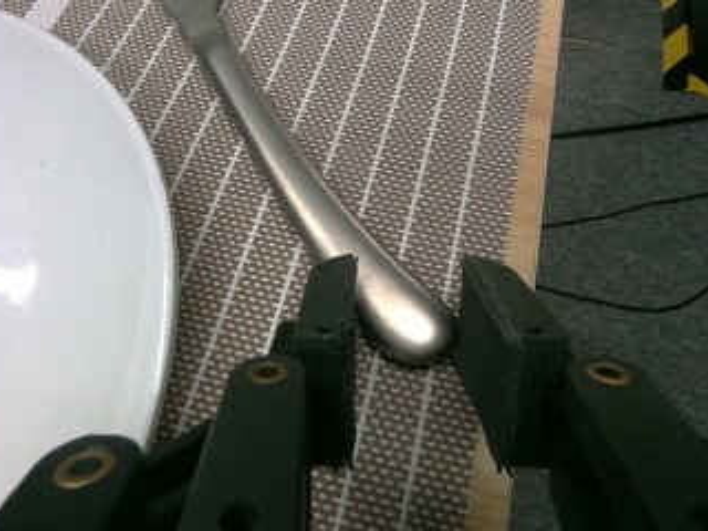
(1) Is the knife at (341, 209) farther from the camera than point (671, 386), or is it the other way around?
Solution: point (671, 386)
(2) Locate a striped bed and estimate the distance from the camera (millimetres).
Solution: I don't see a striped bed.
(3) Could you estimate how far point (613, 419) is from the camera, in millimetres? Roughly is fine.
Solution: 59 mm
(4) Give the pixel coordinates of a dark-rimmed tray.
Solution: The camera can't see the dark-rimmed tray from here.
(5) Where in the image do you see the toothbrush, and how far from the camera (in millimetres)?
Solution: The camera can't see the toothbrush from here.
(6) How far is the striped mat at (430, 133) from me, looking through this camera, in millimetres? Roughly is fine.
Solution: 138 mm
